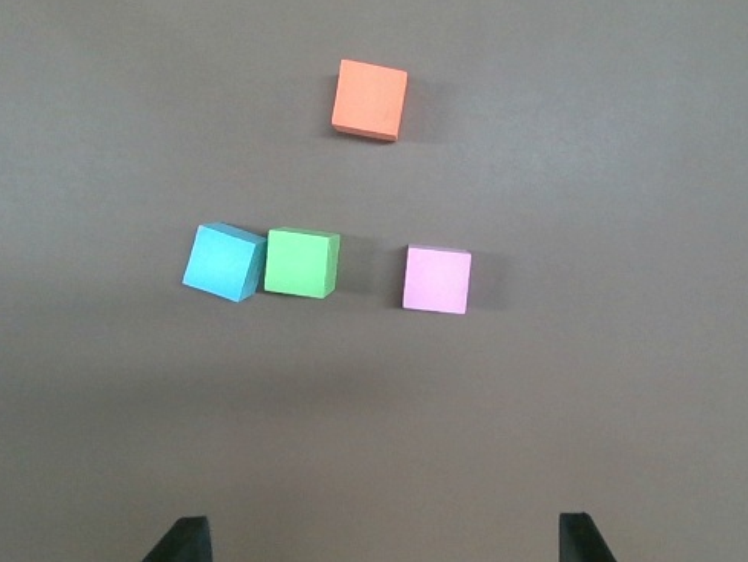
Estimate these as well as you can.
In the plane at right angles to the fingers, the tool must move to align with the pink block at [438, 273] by 2.7 cm to the right and 4.4 cm up.
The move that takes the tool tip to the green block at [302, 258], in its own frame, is 10.5 cm to the left, 5.9 cm up and 42.1 cm forward.
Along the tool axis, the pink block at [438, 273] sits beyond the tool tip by 42.3 cm.
